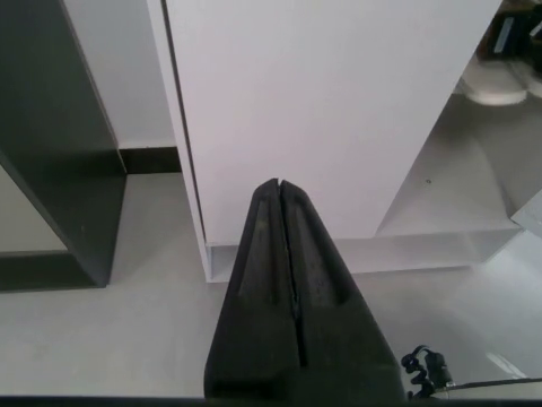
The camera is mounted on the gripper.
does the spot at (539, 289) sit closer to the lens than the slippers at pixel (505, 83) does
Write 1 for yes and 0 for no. 0
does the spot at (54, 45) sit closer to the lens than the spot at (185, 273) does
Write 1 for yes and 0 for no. 1
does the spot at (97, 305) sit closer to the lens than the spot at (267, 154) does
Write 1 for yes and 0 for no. 0
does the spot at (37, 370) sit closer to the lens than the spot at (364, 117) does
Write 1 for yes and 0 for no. 0
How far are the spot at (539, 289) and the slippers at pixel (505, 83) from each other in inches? 17.3
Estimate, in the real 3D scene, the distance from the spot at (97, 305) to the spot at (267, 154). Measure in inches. 16.4
